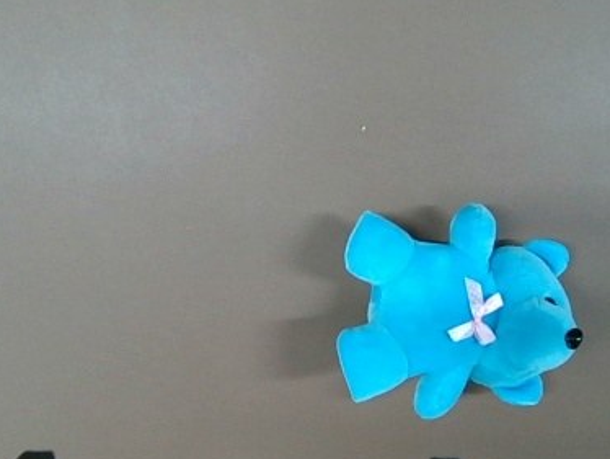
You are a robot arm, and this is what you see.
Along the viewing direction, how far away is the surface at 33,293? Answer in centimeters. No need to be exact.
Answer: ~55cm
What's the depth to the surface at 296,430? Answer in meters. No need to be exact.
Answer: ~0.56m
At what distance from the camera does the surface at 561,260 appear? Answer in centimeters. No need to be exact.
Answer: ~53cm
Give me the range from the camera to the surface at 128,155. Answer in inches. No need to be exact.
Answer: ~21in
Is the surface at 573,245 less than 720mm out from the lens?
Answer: yes
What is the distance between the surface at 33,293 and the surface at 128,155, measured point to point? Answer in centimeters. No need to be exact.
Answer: ~15cm
